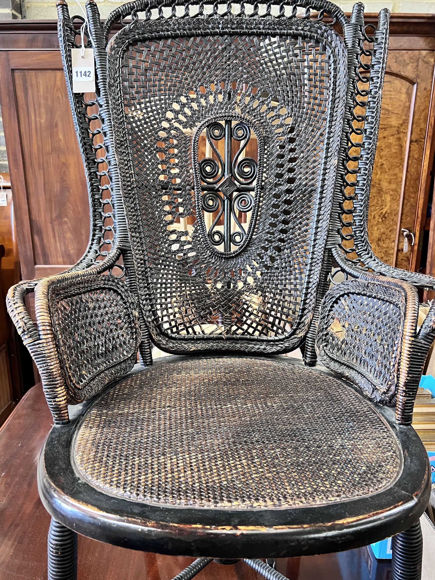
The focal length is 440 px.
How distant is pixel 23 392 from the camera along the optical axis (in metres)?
2.35

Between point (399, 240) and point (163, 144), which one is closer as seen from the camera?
point (163, 144)

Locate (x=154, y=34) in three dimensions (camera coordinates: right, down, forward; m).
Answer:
(-0.13, -0.54, 0.92)

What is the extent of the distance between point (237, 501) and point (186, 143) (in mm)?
737

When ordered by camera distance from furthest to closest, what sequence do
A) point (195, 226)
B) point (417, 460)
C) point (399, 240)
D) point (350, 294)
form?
1. point (399, 240)
2. point (195, 226)
3. point (350, 294)
4. point (417, 460)

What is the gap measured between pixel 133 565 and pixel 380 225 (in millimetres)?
1640

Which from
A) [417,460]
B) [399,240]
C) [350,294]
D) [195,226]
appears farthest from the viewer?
[399,240]

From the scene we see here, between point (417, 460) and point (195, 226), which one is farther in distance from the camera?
point (195, 226)

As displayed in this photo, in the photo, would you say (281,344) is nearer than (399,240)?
Yes

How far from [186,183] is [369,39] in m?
0.49

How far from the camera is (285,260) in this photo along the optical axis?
1.00 meters

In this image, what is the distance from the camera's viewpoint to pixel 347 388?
2.57 feet

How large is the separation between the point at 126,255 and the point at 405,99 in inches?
61.1

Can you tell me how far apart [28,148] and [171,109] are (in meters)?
1.19

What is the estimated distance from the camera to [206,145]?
1.29 meters

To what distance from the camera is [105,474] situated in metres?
0.55

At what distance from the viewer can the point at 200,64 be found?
0.95 m

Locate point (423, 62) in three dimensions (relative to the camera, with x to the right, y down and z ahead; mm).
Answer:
(872, -965, 1808)

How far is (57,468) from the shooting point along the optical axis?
58cm

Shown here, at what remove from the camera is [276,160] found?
0.97 metres

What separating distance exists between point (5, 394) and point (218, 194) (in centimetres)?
174

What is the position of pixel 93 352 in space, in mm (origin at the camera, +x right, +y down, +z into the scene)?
(-214, 107, 756)

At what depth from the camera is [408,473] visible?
567 mm
